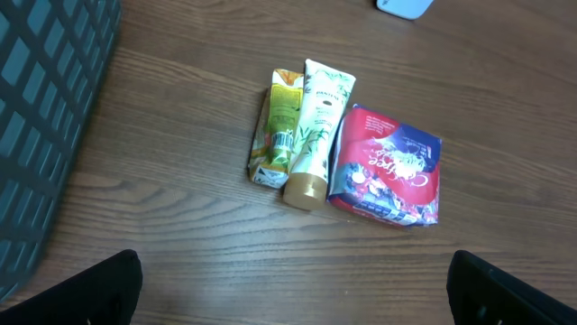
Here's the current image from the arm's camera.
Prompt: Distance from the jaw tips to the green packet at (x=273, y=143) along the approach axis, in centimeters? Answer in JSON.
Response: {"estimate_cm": 21.8}

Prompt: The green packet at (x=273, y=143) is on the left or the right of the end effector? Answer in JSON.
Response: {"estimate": "left"}

